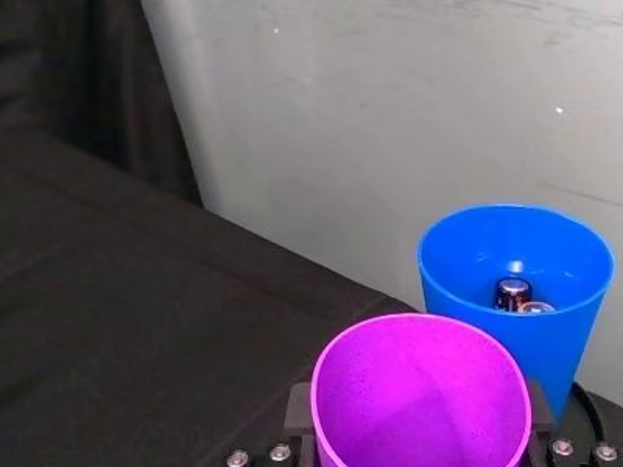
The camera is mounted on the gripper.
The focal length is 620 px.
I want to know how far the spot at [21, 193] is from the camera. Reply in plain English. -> The range from the camera to the spot at [21, 193] is 64.8 centimeters.
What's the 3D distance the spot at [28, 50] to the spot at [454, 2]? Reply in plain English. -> Straight-line distance, the spot at [28, 50] to the spot at [454, 2]: 53.6 centimeters.
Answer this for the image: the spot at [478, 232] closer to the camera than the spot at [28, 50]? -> yep
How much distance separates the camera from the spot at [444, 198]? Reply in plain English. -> The scene depth at the spot at [444, 198] is 76.5 centimeters.
